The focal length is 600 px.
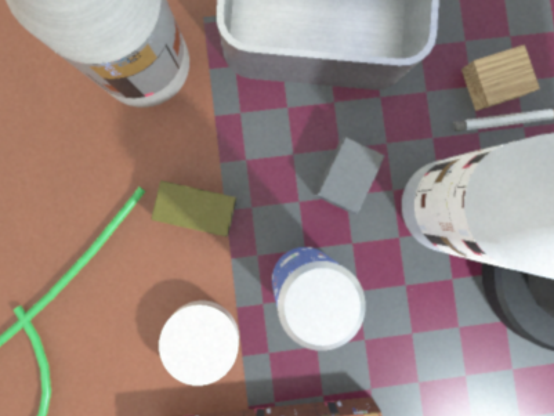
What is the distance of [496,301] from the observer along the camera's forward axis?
1.559 feet

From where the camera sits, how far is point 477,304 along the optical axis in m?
0.50

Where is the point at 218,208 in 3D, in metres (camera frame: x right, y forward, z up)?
(-0.045, 0.467, 0.000)

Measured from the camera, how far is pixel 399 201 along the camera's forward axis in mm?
497

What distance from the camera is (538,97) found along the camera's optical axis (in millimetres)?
501

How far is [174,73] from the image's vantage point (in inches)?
17.56

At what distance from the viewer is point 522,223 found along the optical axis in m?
0.29

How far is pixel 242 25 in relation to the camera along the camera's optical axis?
1.607 ft

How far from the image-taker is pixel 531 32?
0.50 meters

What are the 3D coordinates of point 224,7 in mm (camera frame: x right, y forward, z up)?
(-37, 411, 140)

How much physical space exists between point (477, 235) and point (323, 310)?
99mm

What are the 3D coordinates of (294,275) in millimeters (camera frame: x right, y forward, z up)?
(11, 362, -40)

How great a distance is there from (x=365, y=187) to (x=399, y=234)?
0.196 ft

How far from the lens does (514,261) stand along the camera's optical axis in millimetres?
314
